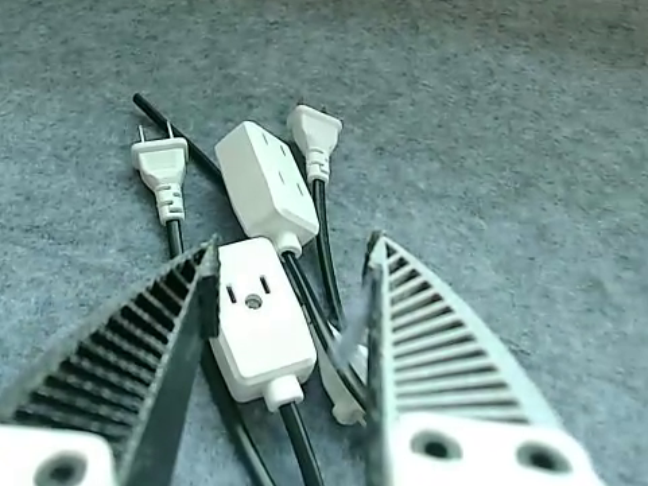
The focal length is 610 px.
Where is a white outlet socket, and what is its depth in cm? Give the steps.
Position in the image: (256, 318)
Edge pixels: (224, 247), (276, 378)
Size in the image = √((276 − 224)² + (378 − 247)²) = 141 px
Actual size ≈ 4.5 cm
Depth = focal length × actual size / size in the image = 610 × 4.5 / 141 = 19.5 cm
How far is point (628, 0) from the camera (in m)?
0.387
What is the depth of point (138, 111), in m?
0.274
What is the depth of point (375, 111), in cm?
29.1
